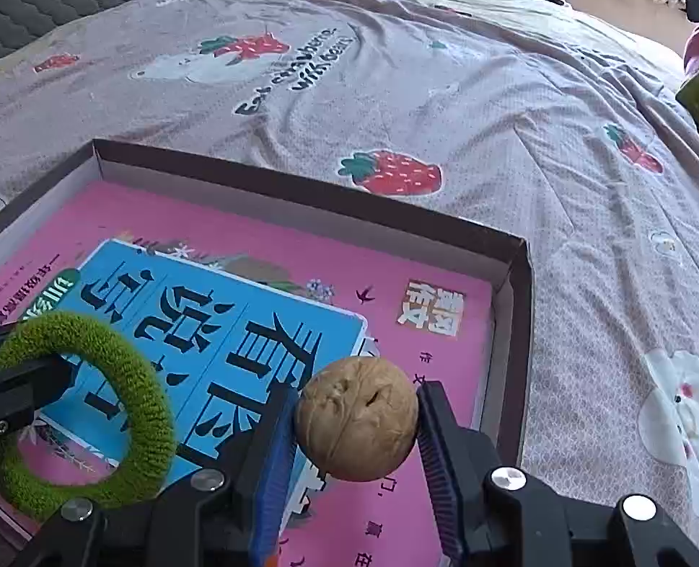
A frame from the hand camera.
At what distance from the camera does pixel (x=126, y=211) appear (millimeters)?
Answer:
260
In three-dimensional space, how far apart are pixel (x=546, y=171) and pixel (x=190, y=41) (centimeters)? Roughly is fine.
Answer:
45
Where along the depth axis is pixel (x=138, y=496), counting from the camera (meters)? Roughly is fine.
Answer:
0.12
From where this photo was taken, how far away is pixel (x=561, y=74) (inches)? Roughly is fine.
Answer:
19
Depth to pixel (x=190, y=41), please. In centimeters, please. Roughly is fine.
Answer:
47
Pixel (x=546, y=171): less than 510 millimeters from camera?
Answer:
Yes.
